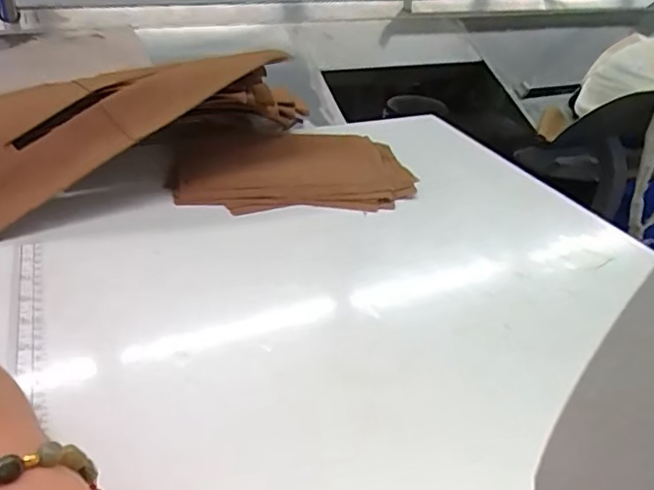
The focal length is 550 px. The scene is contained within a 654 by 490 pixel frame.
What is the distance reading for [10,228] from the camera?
437mm

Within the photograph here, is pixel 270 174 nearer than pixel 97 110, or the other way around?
pixel 97 110

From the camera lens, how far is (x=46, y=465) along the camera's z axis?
0.219 m

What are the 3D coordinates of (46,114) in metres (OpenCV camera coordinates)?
(-0.250, -0.116, 0.471)

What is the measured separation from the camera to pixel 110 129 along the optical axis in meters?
0.462

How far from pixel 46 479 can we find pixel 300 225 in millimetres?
313

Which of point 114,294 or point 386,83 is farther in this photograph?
point 386,83

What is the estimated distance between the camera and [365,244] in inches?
19.91

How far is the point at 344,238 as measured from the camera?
501mm

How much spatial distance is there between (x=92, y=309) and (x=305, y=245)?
8.01 inches

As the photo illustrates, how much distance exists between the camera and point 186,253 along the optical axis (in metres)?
0.478

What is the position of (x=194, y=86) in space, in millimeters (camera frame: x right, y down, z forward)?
(-119, -142, 484)

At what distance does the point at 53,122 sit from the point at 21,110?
0.183 ft

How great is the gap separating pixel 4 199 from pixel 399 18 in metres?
0.864

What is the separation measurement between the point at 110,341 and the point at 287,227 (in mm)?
201

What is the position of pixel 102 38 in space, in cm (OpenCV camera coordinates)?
(-35.0, -32.2, 82.8)

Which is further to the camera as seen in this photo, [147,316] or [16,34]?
[16,34]

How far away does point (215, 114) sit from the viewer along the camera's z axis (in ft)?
1.830

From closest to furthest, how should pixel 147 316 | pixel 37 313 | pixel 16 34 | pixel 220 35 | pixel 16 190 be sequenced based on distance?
1. pixel 37 313
2. pixel 16 190
3. pixel 147 316
4. pixel 16 34
5. pixel 220 35

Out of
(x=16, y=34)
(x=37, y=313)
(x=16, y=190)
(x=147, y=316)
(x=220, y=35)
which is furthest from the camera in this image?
(x=220, y=35)

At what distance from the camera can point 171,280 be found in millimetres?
491

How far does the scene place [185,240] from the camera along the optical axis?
1.538ft

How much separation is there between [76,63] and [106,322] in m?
0.468
